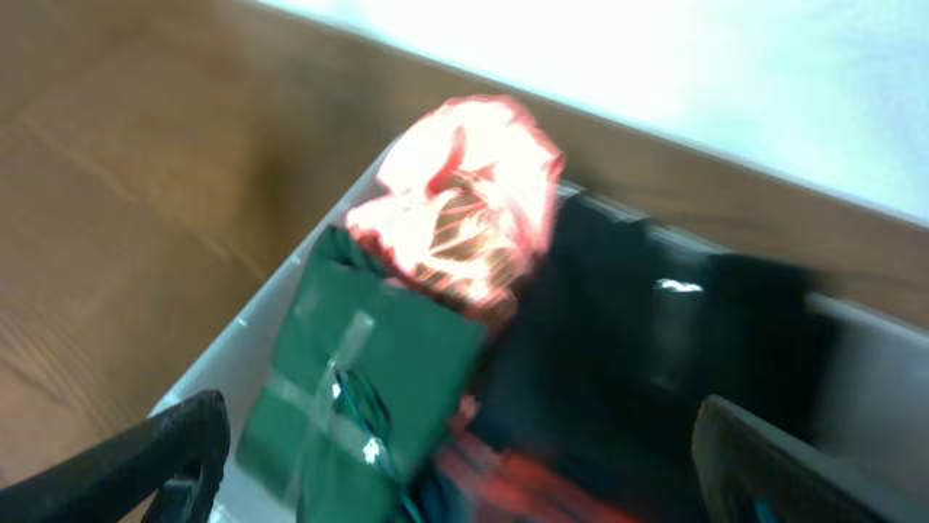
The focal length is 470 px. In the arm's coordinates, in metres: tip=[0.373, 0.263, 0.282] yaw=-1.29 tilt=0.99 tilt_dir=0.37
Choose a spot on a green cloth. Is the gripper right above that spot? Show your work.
Green cloth: at (417, 355)
Going straight down, the gripper lands at: (504, 505)
Error right in the image ≈ -0.041 m
Error up in the image ≈ 0.068 m
Image right, in the arm's axes = (cos(yaw), sin(yaw)) = (cos(-1.29), sin(-1.29)) = (0.277, -0.961)
Image up, in the arm's axes = (-sin(yaw), cos(yaw)) = (0.961, 0.277)
Move = error right × image right + error up × image up = -0.041 × (0.277, -0.961) + 0.068 × (0.961, 0.277) = (0.054, 0.058) m
Target = tip + move = (0.373, 0.263) + (0.054, 0.058) = (0.427, 0.321) m
Distance to move = √(0.054² + 0.058²) = 0.079 m
Lined up (within 0.02 m)? 0.079 ≥ 0.02, so no
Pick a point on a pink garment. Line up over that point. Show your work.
Pink garment: at (456, 227)
Going straight down, the gripper lands at: (504, 505)
Error right in the image ≈ -0.022 m
Error up in the image ≈ 0.152 m
Image right, in the arm's axes = (cos(yaw), sin(yaw)) = (cos(-1.29), sin(-1.29)) = (0.277, -0.961)
Image up, in the arm's axes = (-sin(yaw), cos(yaw)) = (0.961, 0.277)
Move = error right × image right + error up × image up = -0.022 × (0.277, -0.961) + 0.152 × (0.961, 0.277) = (0.140, 0.063) m
Target = tip + move = (0.373, 0.263) + (0.140, 0.063) = (0.513, 0.326) m
Distance to move = √(0.140² + 0.063²) = 0.154 m
Lined up to begin with (within 0.02 m)? 0.154 ≥ 0.02, so no
